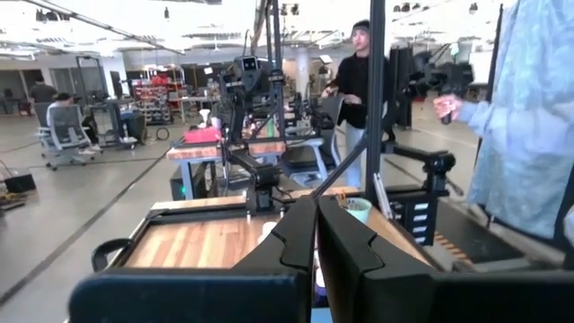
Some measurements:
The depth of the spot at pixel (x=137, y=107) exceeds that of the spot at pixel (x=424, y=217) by 13.2 feet.
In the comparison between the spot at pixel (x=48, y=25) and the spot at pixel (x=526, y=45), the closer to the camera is the spot at pixel (x=526, y=45).
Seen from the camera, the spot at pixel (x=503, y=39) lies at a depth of 7.2 feet.
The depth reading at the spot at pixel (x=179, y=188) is 7.6 feet.
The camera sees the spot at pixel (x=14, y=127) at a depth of 15.6 feet.
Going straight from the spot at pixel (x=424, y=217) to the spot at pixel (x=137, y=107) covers 17.1 feet.
